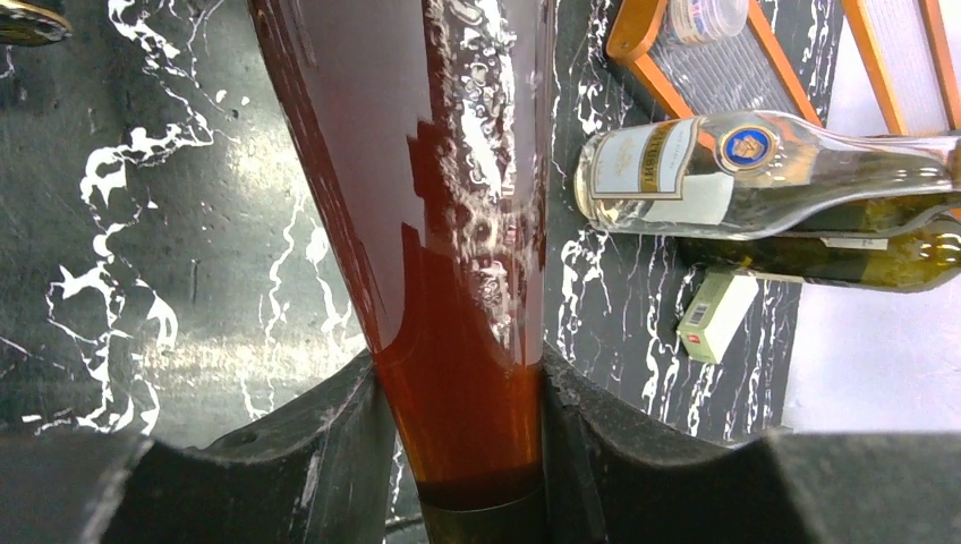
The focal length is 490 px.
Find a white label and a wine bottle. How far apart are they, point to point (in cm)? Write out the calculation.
White label: pixel (641, 158), depth ≈ 35.7 cm
Wine bottle: pixel (722, 176), depth ≈ 31.5 cm
Offset across the image ≈ 4.3 cm
Depth offset = 35.7 - 31.5 = 4.2 cm
Total distance = √(offset across the image² + depth offset²) = √(4.3² + 4.2²) = 6.0 cm
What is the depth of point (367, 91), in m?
0.080
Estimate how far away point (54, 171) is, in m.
0.214
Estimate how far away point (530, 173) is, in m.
0.095
